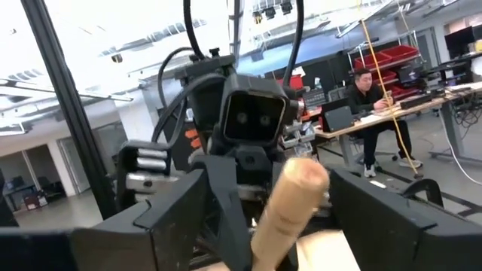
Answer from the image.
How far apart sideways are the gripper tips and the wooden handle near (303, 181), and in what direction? Right: 9 mm.
